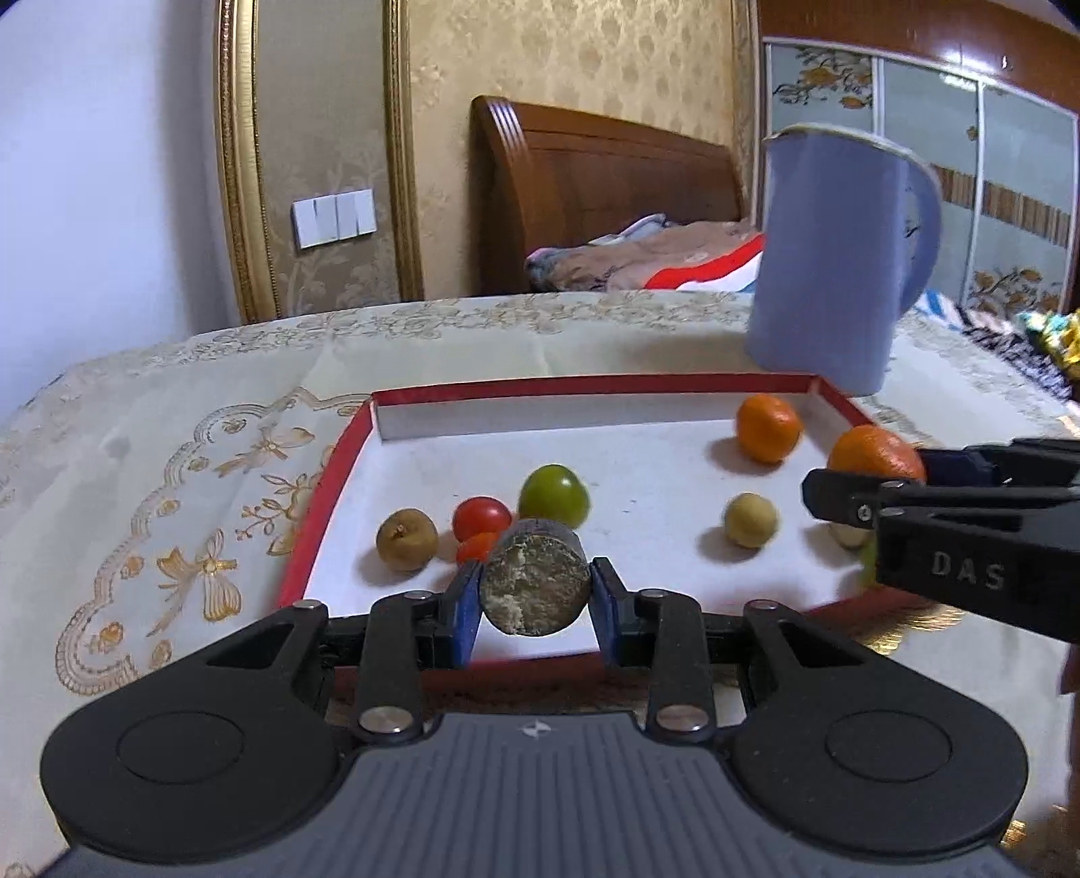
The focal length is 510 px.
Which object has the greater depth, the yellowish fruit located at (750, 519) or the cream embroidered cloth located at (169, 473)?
The cream embroidered cloth.

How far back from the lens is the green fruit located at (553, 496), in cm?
23 centimeters.

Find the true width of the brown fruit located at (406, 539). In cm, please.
3 centimeters.

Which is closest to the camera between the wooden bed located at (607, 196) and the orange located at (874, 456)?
The orange.

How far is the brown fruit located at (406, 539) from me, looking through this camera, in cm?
21 centimeters.

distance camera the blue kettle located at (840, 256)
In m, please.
0.35 meters.

